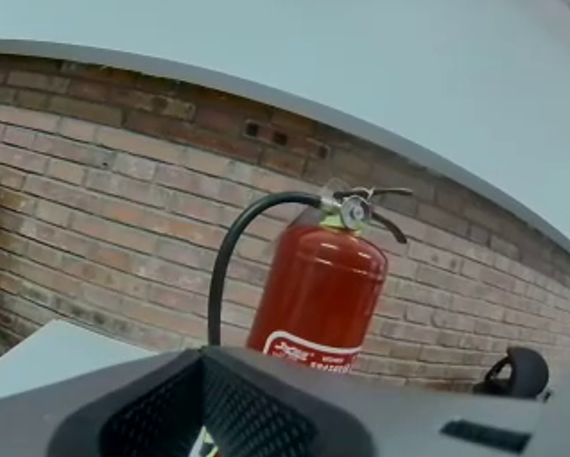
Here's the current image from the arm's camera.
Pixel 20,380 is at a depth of 30.0 centimetres.
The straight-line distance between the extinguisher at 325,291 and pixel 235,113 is 54.4 centimetres.
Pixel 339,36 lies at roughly 55.7 centimetres from the camera.
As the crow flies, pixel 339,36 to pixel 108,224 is 71.8 centimetres.
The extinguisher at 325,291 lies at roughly 27.2 centimetres from the camera.
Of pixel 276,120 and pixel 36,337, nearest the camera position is pixel 36,337.
